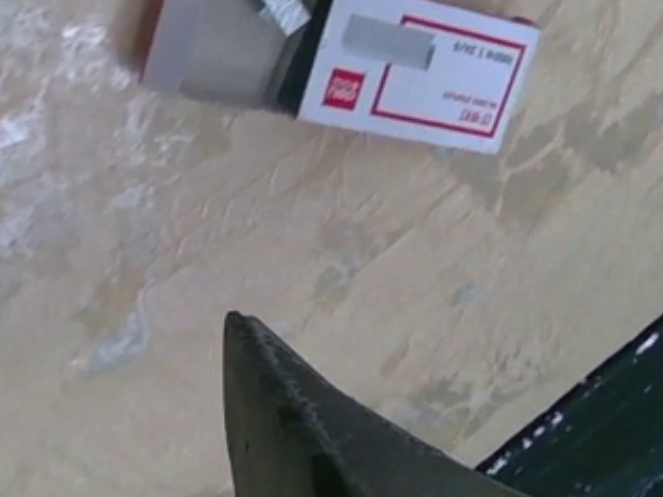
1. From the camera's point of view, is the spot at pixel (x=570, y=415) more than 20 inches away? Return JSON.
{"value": false}
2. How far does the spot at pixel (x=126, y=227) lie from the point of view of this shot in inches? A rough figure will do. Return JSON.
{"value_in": 9}
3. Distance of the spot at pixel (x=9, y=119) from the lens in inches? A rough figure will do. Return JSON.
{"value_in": 8}
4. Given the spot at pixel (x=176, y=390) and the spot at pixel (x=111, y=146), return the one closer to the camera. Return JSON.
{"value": "spot at pixel (x=111, y=146)"}
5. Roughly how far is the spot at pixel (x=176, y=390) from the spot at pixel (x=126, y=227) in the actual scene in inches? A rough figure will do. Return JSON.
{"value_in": 2}
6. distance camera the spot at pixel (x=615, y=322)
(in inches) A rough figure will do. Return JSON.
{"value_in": 14}
